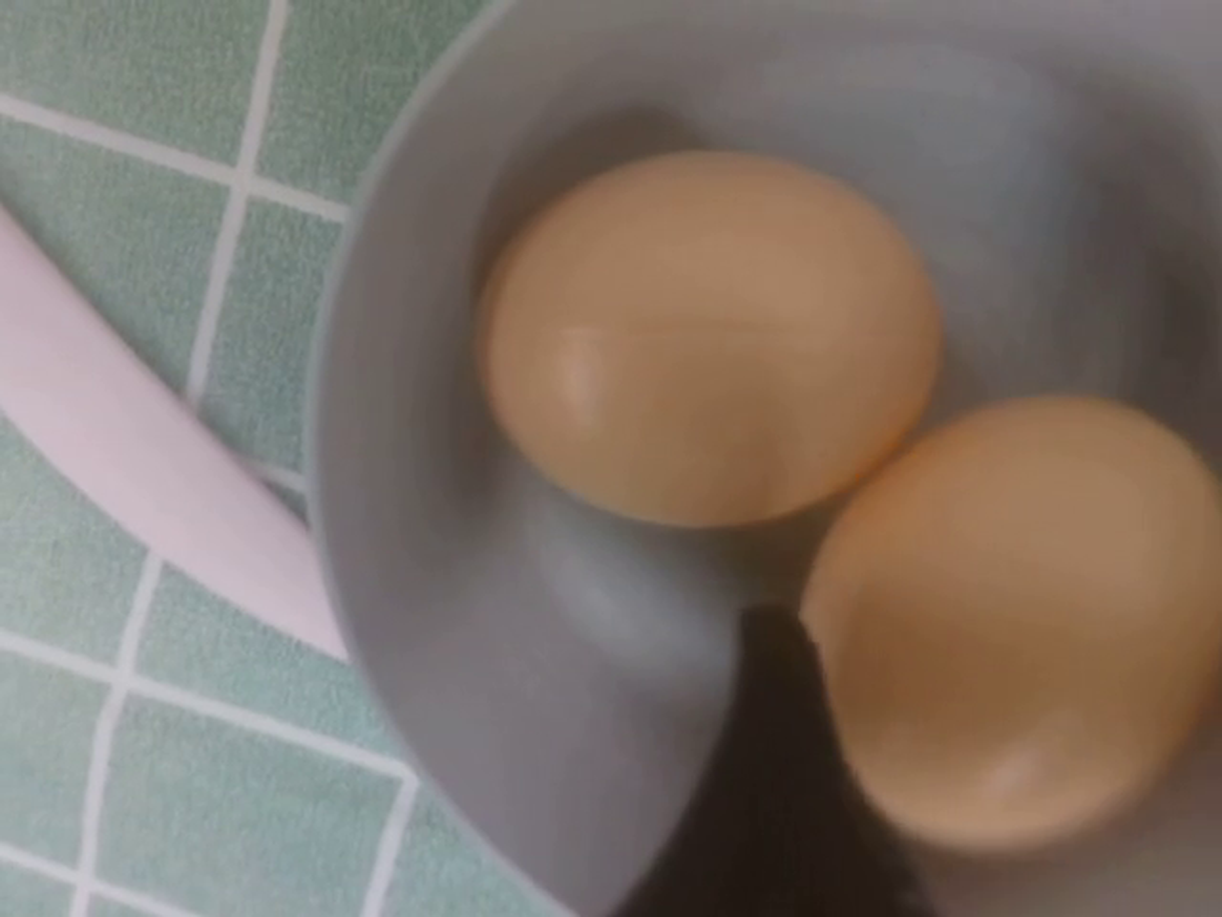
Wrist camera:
What would the coordinates of the egg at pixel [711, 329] be in the camera's reference frame (x right, y down, z forward), in centimeters? -> (1.2, -1.5, 12.3)
